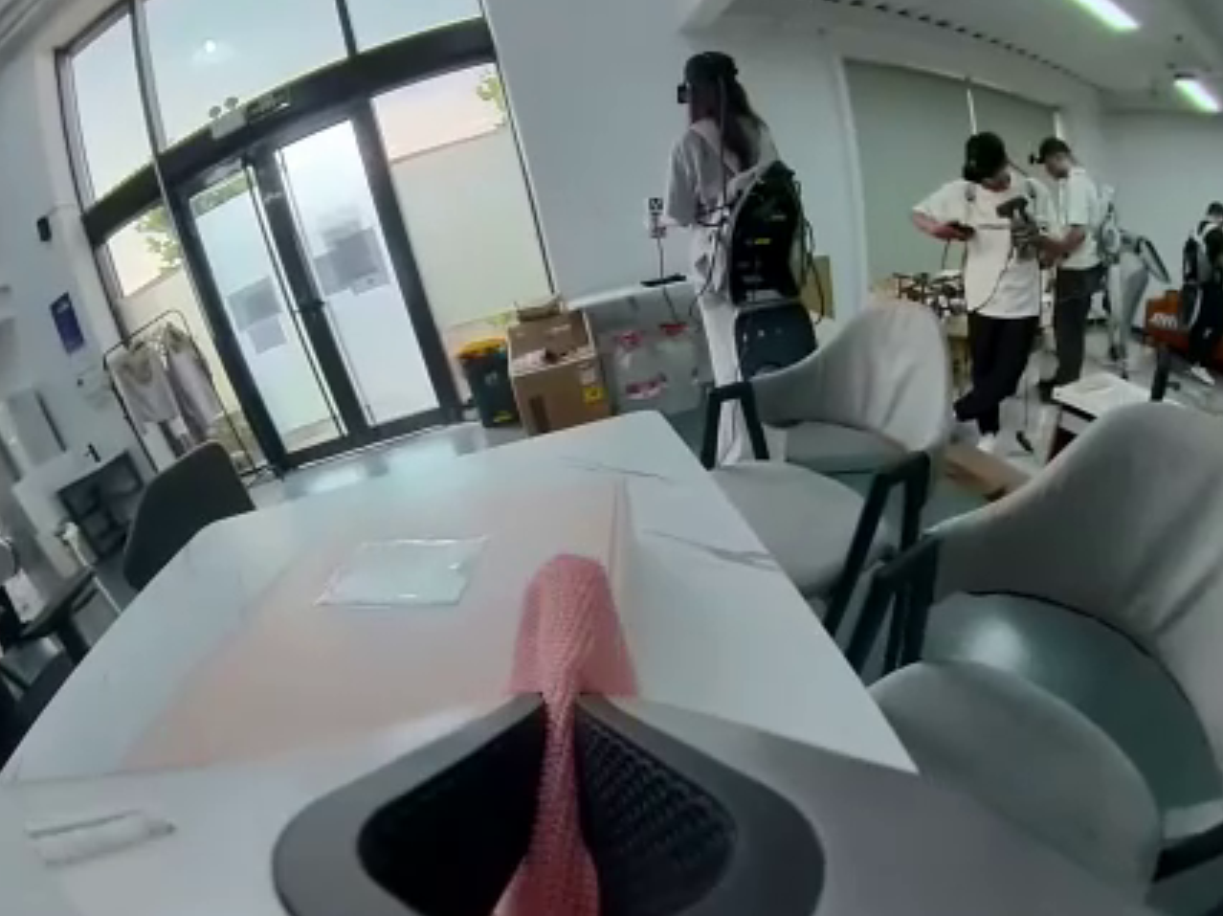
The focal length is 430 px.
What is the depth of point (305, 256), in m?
2.50
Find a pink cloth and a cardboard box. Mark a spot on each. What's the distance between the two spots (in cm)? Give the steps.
Pink cloth: pixel (578, 613), depth: about 9.5 cm
Cardboard box: pixel (558, 377), depth: about 213.5 cm
Difference across the image: about 57.2 cm
Depth difference = 213.5 - 9.5 = 204.0 cm
Straight-line distance = sqrt(difference across the image^2 + depth difference^2) = sqrt(57.2^2 + 204.0^2) = 211.9 cm
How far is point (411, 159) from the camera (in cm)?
234.1
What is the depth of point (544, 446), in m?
0.51
